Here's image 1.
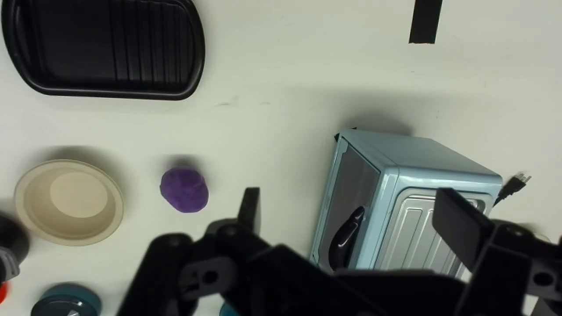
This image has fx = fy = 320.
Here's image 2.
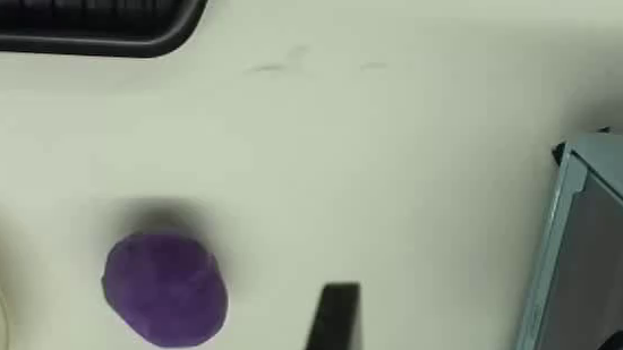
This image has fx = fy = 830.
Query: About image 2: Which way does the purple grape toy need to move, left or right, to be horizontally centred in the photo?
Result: right
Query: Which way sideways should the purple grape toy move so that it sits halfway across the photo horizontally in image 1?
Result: right
